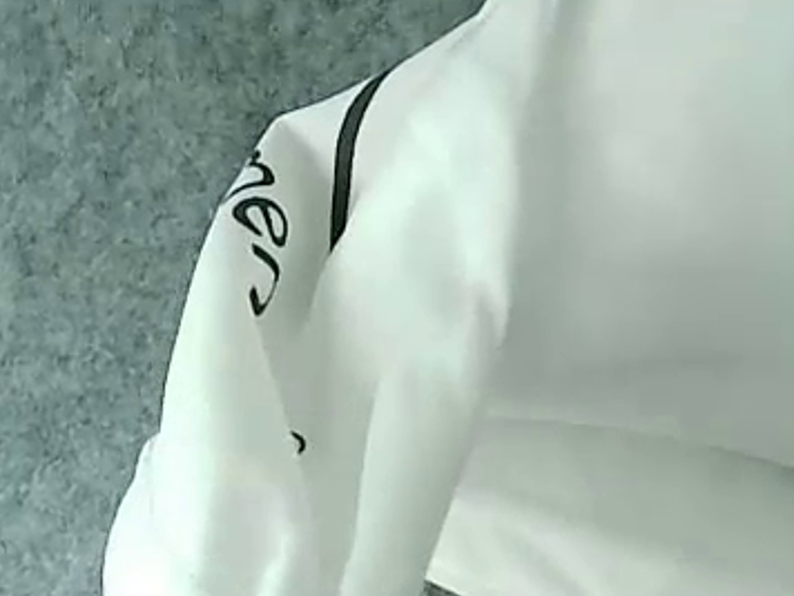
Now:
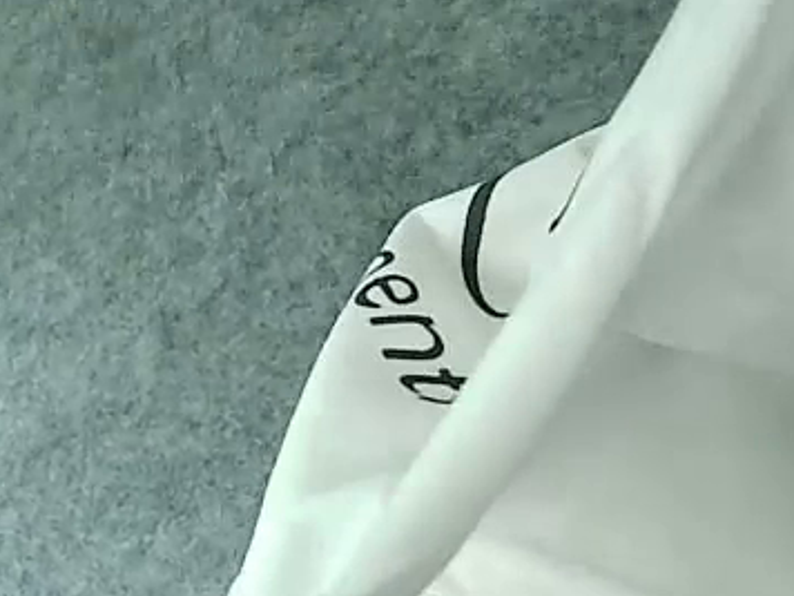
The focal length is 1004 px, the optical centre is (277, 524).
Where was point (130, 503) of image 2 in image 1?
[1, 450]
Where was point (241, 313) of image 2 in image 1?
[103, 229]
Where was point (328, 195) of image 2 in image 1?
[187, 88]
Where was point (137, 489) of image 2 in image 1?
[7, 435]
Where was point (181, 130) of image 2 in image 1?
[20, 24]
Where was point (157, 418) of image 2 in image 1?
[21, 354]
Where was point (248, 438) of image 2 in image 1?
[122, 368]
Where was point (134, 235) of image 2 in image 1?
out of view
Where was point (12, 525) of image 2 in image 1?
out of view
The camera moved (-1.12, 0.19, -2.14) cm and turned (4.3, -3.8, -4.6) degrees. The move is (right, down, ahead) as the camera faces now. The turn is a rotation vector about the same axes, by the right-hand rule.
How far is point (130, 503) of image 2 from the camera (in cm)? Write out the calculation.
Same point in image 1: (1, 450)
Lens distortion: small
Corrected for the turn = (1, 450) rotated by (-4.3, 3.8, 4.6) degrees = (76, 507)
Shift in x = 76 - 130 = -54 px
Pixels from centre = 76 - 277 = -201 px
Depth = (focal length * move right - pixels from centre * move ahead) / shift = (1004 * (-1.12) - (-201) * (-2.14)) / (-54) = (-1124.48 - 430.14) / (-54) = -1554.62 / (-54) = 28.8 cm
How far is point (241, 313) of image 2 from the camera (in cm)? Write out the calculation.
Same point in image 1: (103, 229)
Lens distortion: small
Corrected for the turn = (103, 229) rotated by (-4.3, 3.8, 4.6) degrees = (194, 301)
Shift in x = 194 - 241 = -47 px
Pixels from centre = 194 - 277 = -83 px
Depth = (focal length * move right - pixels from centre * move ahead) / shift = (1004 * (-1.12) - (-83) * (-2.14)) / (-47) = (-1124.48 - 177.62) / (-47) = -1302.1 / (-47) = 27.7 cm
